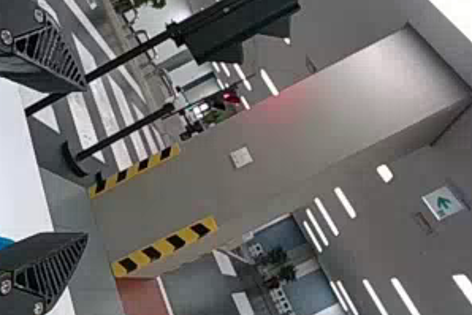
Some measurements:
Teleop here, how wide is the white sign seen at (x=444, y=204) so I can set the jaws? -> 0.23 meters
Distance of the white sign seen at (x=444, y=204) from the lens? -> 2.87 meters
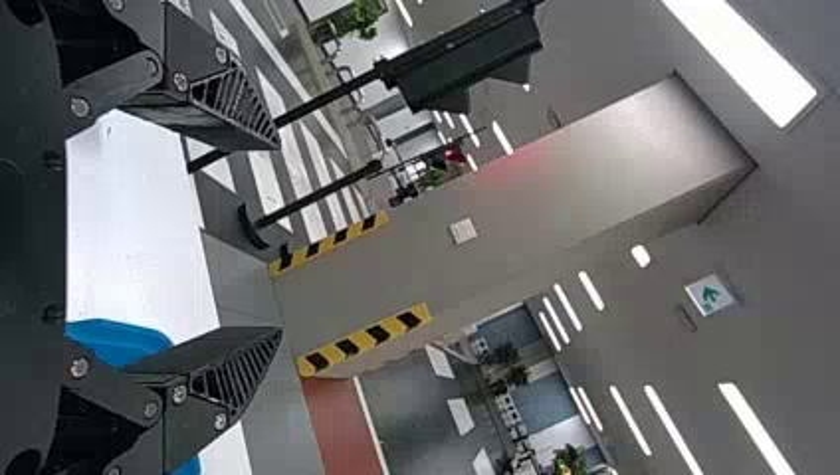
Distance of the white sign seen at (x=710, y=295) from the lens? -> 2.92 meters
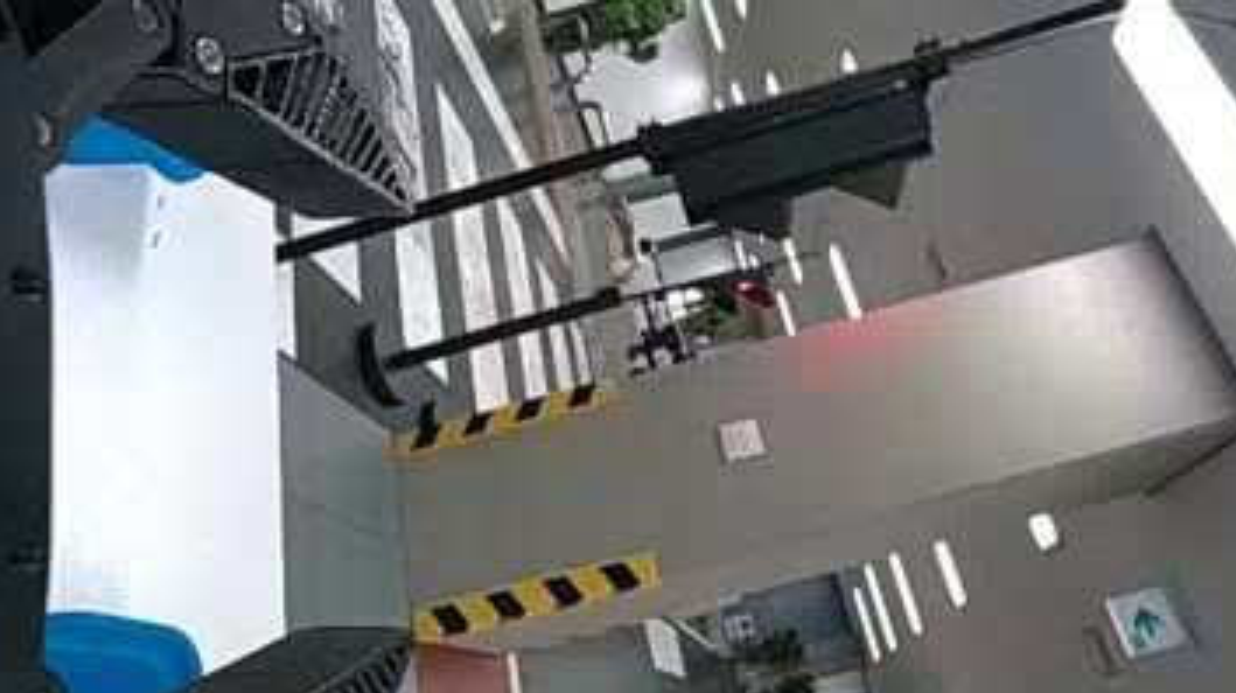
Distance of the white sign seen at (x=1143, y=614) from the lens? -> 2.97 meters
